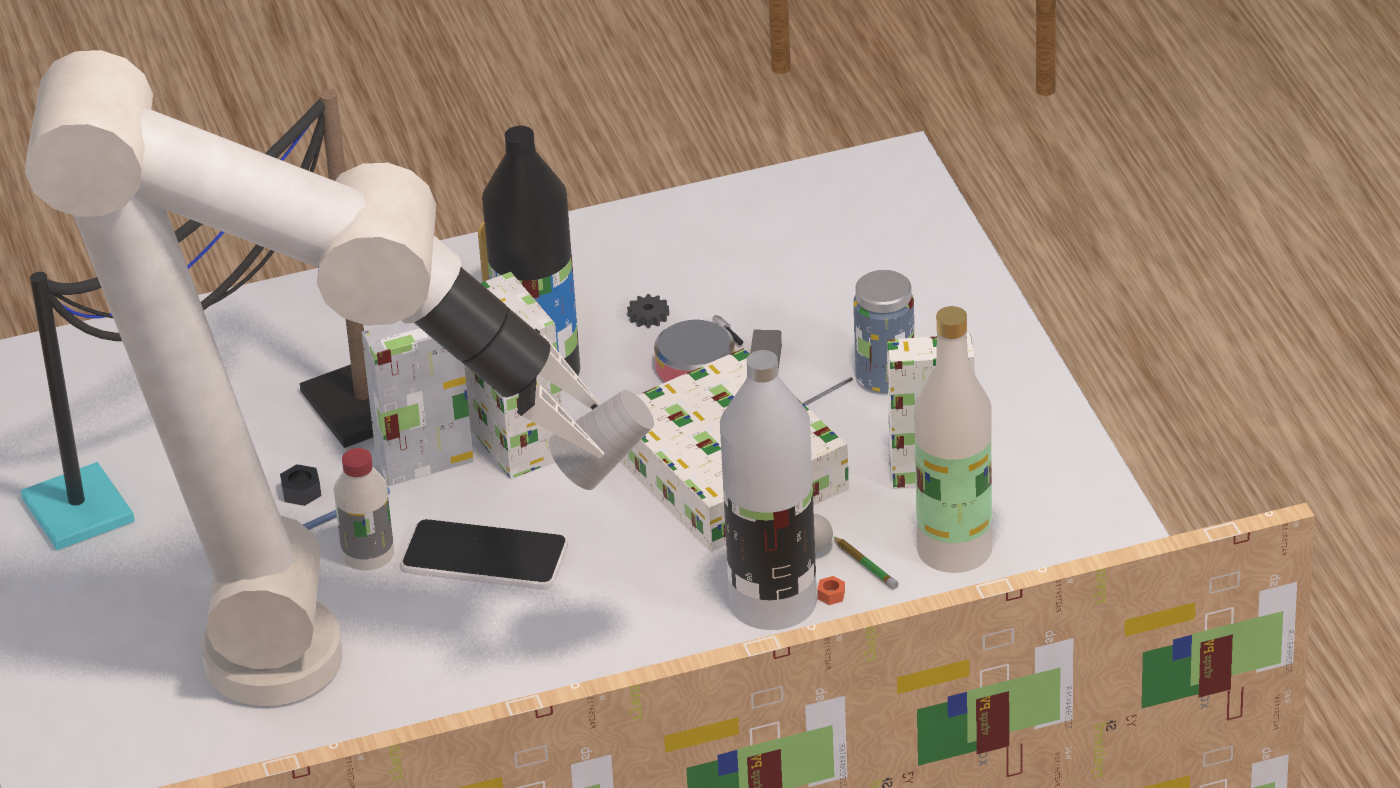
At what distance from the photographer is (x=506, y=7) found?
22.366 feet

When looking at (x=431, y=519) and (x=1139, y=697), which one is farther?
(x=431, y=519)

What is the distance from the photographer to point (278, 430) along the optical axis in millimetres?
4930

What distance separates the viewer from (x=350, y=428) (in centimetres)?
490.4

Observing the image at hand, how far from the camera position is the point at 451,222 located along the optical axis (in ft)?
21.077

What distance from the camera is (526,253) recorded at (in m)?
4.835

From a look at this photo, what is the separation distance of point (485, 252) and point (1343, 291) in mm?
1648

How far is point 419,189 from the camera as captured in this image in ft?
14.302

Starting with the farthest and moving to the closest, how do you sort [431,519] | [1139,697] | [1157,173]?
[1157,173], [431,519], [1139,697]

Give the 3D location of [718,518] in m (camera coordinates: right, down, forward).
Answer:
(0.019, 0.126, 4.729)

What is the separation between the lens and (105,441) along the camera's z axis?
16.171 feet

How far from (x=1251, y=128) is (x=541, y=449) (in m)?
1.951

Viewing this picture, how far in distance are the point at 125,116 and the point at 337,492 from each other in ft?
2.076

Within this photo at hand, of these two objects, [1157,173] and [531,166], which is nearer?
[531,166]

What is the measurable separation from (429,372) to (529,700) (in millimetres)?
679

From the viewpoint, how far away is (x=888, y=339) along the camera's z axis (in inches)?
192.17

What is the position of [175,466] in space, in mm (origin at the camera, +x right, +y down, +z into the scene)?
(-499, 69, 4456)

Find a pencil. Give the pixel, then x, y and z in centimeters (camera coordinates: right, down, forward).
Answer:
(867, 563), at (16.9, 17.1, 471.4)
